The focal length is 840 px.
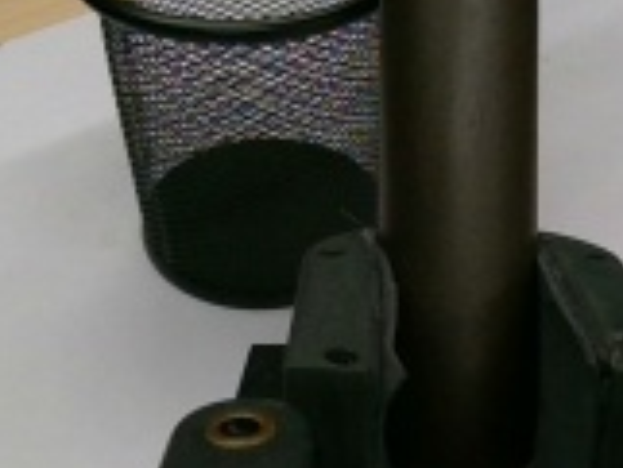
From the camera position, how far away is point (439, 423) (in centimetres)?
8.6

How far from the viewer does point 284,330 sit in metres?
0.258

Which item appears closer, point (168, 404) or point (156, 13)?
point (156, 13)

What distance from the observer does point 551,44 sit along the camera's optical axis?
0.386m

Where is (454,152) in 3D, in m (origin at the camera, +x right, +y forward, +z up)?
(0.014, 0.082, 0.008)

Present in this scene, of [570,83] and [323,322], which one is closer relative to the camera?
[323,322]

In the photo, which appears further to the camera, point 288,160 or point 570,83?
point 570,83

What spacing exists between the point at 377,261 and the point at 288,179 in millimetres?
147

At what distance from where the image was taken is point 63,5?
0.456 meters

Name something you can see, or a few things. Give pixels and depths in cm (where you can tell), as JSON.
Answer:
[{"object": "brown comb", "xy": [458, 230], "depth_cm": 8.2}, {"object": "black mesh cup", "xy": [237, 114]}]

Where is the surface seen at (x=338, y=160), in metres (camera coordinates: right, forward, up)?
(0.008, 0.237, 0.020)

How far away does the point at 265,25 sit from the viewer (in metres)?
0.202

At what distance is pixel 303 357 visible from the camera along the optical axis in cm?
7.6

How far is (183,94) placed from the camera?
0.716ft

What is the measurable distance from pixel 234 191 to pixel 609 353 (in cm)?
17.2

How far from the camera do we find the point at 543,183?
31.1 centimetres

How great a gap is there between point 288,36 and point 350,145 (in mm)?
42
